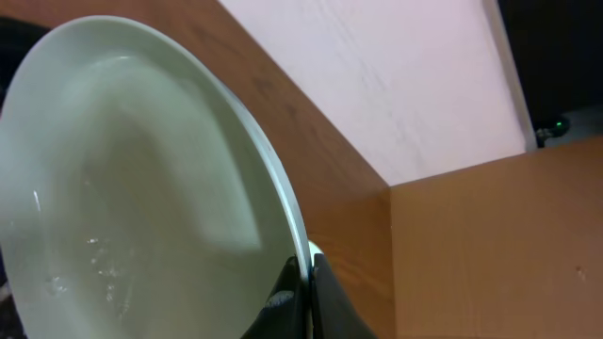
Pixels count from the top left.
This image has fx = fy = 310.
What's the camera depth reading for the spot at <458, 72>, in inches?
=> 23.8 inches
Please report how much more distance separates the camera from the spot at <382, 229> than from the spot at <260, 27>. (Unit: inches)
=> 8.8 inches
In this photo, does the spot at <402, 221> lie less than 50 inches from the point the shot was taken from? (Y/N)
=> Y
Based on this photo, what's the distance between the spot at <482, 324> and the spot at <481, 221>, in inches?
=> 8.7 inches
